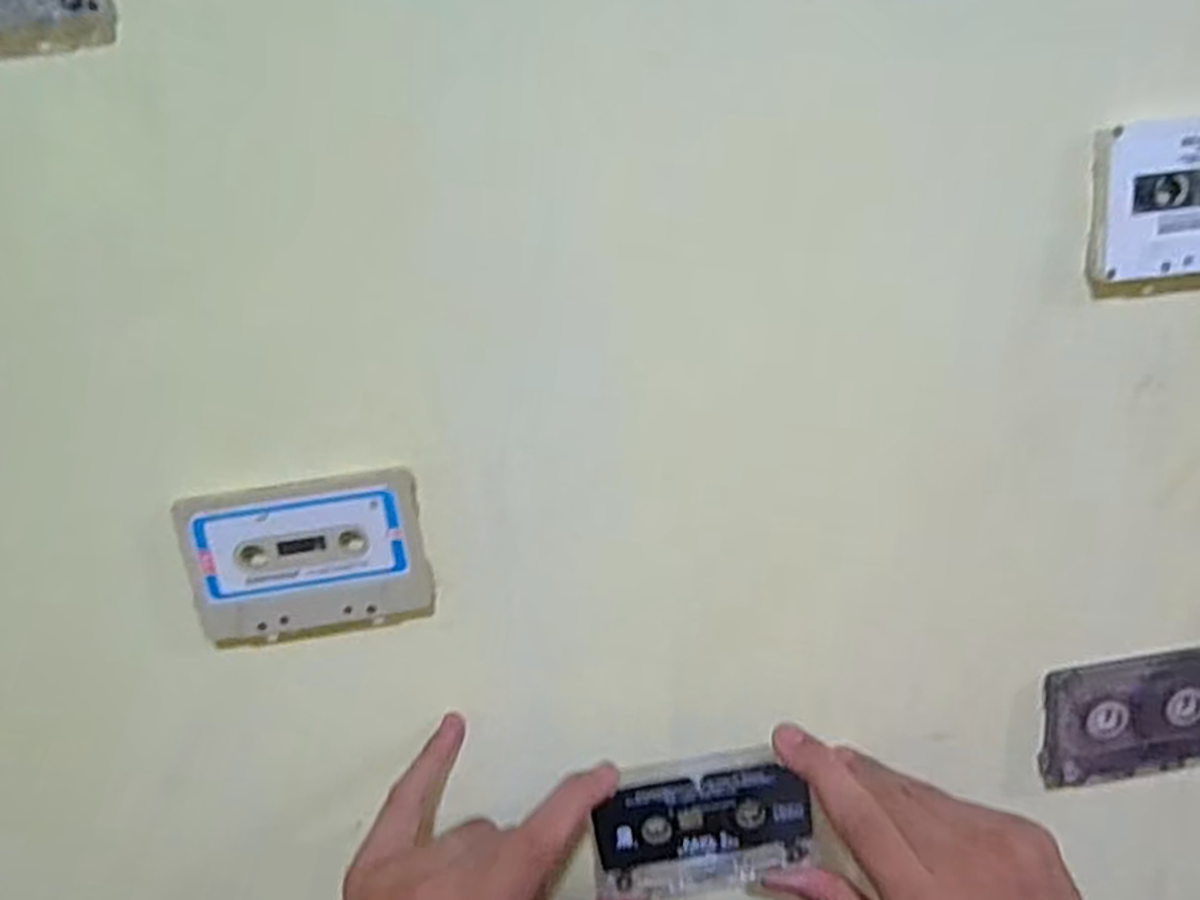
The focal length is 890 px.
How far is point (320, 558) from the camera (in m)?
0.383
